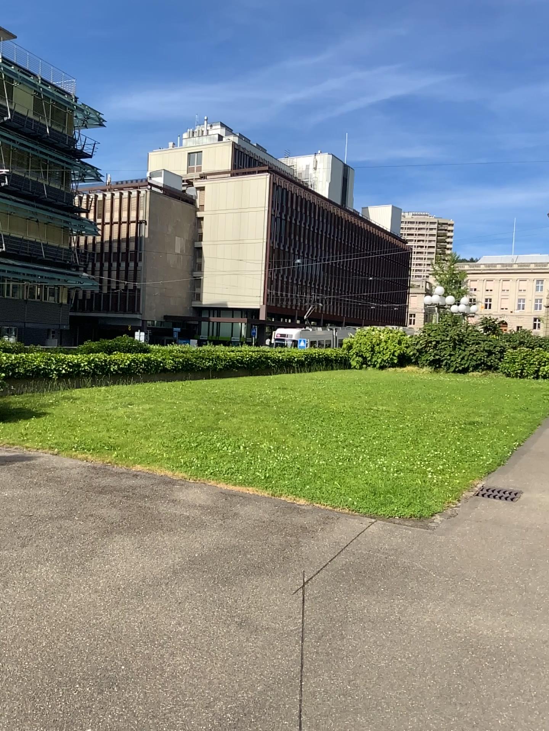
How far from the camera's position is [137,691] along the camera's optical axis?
2500 millimetres

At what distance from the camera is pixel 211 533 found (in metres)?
4.46

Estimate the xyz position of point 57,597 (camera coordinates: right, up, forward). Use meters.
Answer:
(-1.17, -1.29, 3.28)

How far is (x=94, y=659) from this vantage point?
271cm

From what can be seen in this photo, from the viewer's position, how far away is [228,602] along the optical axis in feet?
10.9

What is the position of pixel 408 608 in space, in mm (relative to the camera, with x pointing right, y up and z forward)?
(747, -1384, 3355)

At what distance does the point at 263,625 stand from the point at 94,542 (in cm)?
157

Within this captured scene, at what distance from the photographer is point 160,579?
3.59 meters

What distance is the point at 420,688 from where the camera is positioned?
2609 millimetres

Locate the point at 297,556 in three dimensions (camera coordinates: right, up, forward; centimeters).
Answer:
(16, -132, 402)

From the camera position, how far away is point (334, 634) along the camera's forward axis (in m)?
3.05

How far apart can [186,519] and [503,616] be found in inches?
96.0

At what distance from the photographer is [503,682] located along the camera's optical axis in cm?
266

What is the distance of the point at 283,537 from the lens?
14.5 feet
